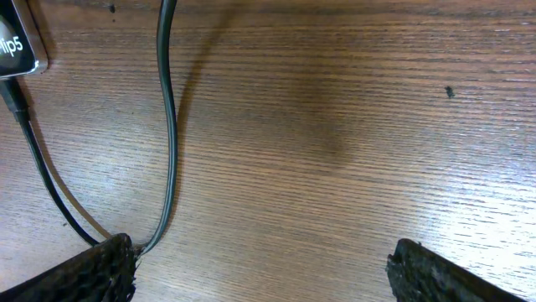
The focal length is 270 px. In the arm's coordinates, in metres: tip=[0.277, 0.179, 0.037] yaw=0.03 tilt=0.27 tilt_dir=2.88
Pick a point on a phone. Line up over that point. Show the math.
Phone: pixel (23, 54)
Where the gripper would land: (290, 185)
Gap right in the picture: about -0.147 m
Gap up in the picture: about 0.063 m
Picture right, in the arm's axes = (cos(yaw), sin(yaw)) = (cos(0.03), sin(0.03)) = (1.000, 0.030)
Picture up, in the arm's axes = (-sin(yaw), cos(yaw)) = (-0.030, 1.000)
Move = gap right * picture right + gap up * picture up = -0.147 * (1.000, 0.030) + 0.063 * (-0.030, 1.000) = (-0.149, 0.059) m
Goal = tip + move = (0.277, 0.179) + (-0.149, 0.059) = (0.128, 0.238) m
Length of the move = sqrt((-0.149)^2 + 0.059^2) = 0.160 m
Lined up before the move (within 0.02 m)? 0.160 >= 0.02, so no
